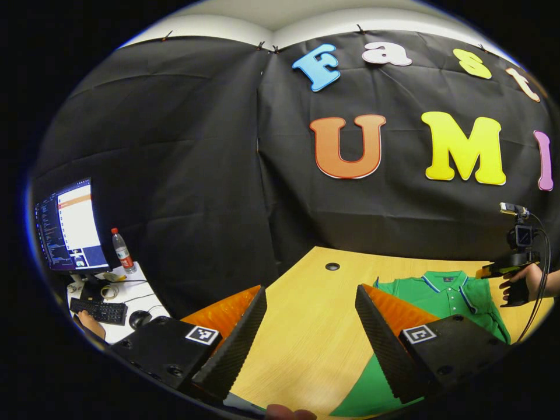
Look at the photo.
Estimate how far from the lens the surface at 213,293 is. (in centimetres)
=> It's 68.8 centimetres away.
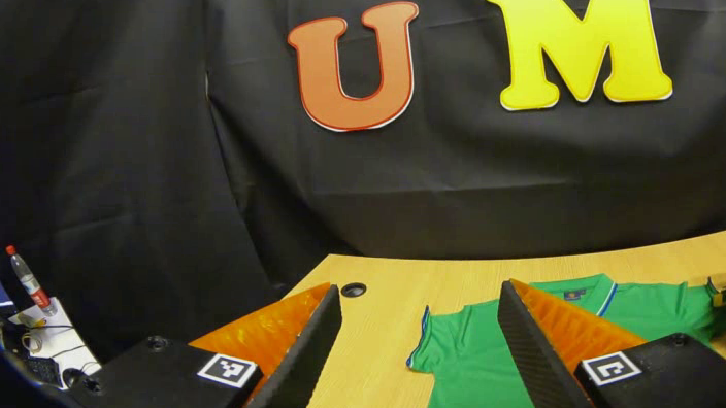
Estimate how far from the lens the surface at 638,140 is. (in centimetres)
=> It's 42.4 centimetres away.
